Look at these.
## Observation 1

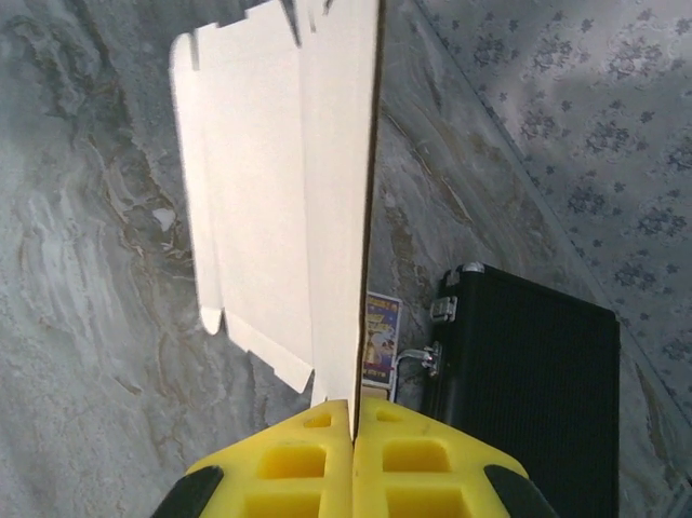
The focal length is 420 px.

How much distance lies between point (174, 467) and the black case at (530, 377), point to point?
around 0.33 m

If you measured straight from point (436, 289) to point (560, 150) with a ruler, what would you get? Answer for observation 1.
around 0.25 m

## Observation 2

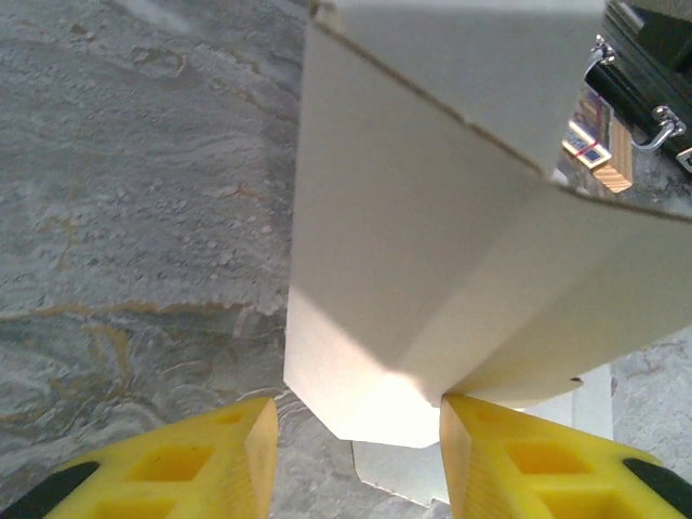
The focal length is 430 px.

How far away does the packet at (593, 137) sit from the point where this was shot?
around 0.31 m

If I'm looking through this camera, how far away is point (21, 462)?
around 0.12 m

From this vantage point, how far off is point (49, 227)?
around 0.14 m

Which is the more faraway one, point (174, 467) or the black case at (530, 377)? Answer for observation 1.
the black case at (530, 377)

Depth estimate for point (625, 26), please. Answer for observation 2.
around 0.33 m

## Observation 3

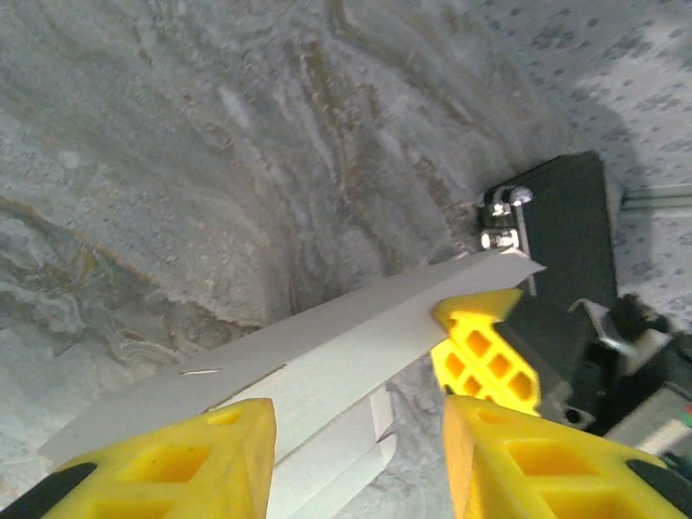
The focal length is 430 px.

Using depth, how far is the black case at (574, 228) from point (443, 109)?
around 0.21 m

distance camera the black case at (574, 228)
around 0.50 m

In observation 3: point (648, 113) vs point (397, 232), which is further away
point (648, 113)

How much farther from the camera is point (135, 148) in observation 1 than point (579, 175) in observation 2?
0.07 m

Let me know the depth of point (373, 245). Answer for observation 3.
around 0.40 m

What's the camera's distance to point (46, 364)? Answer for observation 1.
around 0.33 m

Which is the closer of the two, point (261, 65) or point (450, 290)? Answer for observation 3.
point (450, 290)

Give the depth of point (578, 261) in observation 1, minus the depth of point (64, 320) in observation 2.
0.43 m

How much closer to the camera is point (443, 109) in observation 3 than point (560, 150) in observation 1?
0.08 m

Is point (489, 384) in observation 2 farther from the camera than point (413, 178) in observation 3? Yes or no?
no

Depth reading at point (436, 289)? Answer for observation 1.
around 0.47 m

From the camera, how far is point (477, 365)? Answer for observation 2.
around 0.08 m

